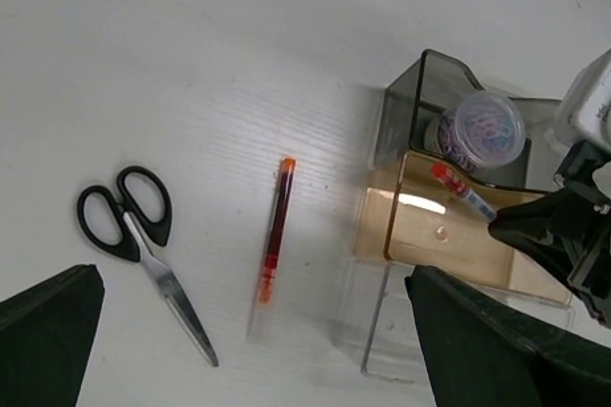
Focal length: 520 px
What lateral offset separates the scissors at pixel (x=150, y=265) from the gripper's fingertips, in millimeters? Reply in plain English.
To line the gripper up with the scissors at pixel (x=150, y=265), it needs to move 83 mm left.

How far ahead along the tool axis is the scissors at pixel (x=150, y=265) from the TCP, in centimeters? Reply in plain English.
The gripper's remaining advance to be level with the scissors at pixel (x=150, y=265) is 13 cm.

